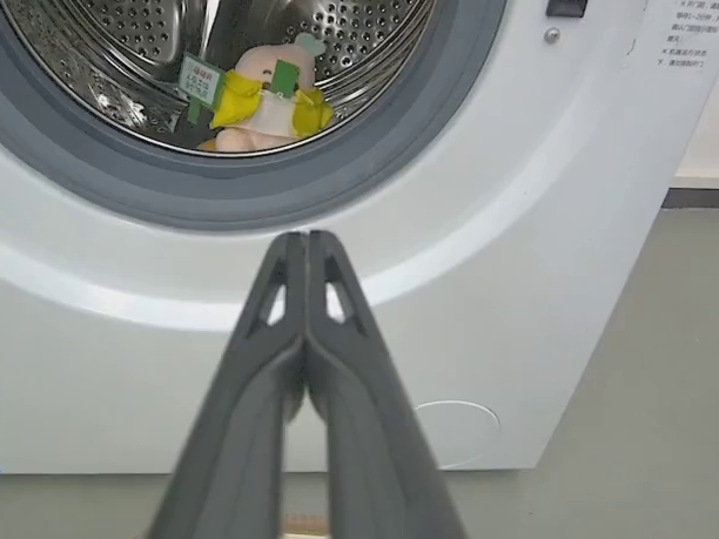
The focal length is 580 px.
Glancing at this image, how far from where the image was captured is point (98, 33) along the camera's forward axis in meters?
0.669

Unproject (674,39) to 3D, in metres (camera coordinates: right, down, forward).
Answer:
(0.178, -0.130, 0.323)

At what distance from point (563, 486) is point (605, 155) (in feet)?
1.309

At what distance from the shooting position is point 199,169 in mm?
444

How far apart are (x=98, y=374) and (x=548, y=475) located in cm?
46.4

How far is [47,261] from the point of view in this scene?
0.405 meters

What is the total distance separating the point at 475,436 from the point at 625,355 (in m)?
0.325

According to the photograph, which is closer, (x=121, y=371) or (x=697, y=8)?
(x=697, y=8)

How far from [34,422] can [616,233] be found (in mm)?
497

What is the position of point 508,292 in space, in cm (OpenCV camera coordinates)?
(10.9, 1.7, 43.9)

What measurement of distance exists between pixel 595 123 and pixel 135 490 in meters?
0.529

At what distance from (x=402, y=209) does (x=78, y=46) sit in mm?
489

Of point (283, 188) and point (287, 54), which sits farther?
point (287, 54)

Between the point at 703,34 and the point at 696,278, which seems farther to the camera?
the point at 696,278

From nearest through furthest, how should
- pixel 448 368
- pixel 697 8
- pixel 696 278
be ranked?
pixel 697 8
pixel 448 368
pixel 696 278

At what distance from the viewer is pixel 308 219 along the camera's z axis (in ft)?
1.323

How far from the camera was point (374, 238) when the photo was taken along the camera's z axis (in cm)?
42.0

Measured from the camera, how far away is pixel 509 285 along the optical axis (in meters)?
0.434

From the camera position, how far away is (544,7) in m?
0.324

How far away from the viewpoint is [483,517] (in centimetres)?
59.6

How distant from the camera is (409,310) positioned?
441 millimetres

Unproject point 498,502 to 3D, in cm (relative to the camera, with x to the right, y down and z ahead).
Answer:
(13.8, 23.3, 61.0)

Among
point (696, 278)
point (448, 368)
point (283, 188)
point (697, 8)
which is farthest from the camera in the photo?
point (696, 278)
